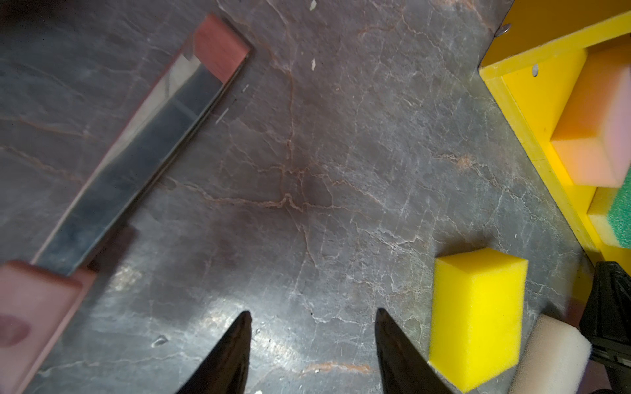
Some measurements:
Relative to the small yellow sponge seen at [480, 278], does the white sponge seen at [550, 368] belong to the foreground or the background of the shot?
the background
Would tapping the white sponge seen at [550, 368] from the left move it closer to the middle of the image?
no
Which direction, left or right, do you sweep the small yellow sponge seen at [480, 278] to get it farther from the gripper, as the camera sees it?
right
